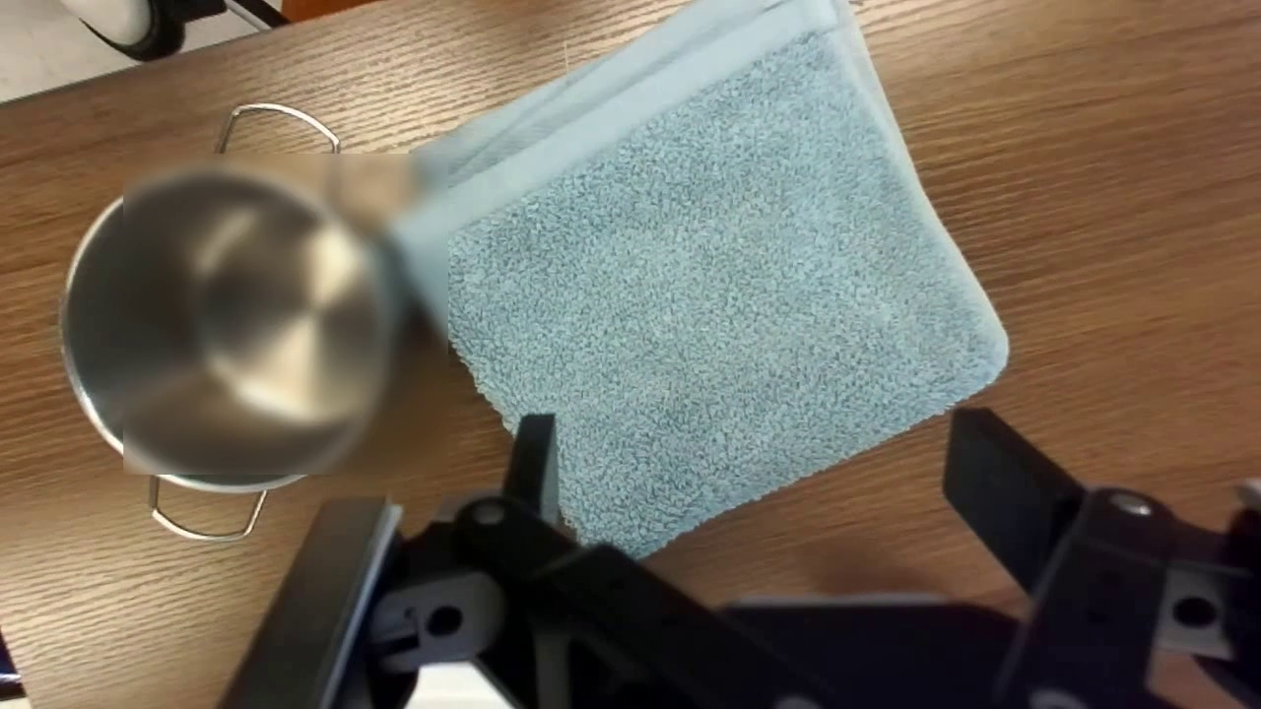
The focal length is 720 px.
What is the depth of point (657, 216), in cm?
26.5
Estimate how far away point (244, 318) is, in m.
0.284
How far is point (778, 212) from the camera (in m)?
0.262
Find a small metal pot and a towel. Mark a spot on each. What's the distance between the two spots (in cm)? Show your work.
Small metal pot: pixel (230, 303), depth ≈ 28.3 cm
Towel: pixel (715, 296), depth ≈ 26.9 cm
Offset in the image plane ≈ 18.9 cm
Depth offset = 28.3 - 26.9 = 1.4 cm
Total distance = sqrt(offset in the image plane^2 + depth offset^2) = sqrt(18.9^2 + 1.4^2) = 19.0 cm
